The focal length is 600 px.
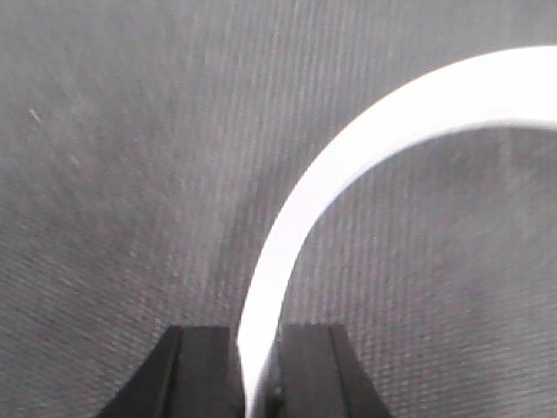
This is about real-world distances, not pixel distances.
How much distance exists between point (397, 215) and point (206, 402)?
0.306ft

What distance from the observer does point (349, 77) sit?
18.3 cm

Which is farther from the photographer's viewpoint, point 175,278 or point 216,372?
point 175,278

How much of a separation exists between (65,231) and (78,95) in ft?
0.138

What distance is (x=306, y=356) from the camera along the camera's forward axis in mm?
100

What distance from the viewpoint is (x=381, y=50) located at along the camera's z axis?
0.186 m

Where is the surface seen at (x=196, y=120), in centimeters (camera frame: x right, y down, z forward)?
(-2.4, -2.6, 17.7)

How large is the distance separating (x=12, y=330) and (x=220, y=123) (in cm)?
8.0

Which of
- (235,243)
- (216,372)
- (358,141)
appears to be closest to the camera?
(216,372)

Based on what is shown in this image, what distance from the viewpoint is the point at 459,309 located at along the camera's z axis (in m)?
0.162

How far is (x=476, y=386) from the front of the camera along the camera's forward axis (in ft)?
0.513

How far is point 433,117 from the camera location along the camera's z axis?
15.4 centimetres

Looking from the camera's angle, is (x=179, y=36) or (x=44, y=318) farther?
(x=179, y=36)

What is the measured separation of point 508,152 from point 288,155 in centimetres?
6.2

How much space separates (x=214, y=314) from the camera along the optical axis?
0.528ft

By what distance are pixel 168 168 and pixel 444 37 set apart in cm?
9.3

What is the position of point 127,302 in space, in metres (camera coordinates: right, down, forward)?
(-0.040, 0.025, 0.161)

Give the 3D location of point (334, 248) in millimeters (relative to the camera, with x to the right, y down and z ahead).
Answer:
(15, 11, 166)

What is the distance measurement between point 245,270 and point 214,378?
0.229 feet

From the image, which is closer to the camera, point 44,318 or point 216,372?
point 216,372

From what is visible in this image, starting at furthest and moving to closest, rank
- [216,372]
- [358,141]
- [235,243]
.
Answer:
[235,243], [358,141], [216,372]

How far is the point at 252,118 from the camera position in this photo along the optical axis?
0.584ft

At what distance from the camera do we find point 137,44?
0.603ft
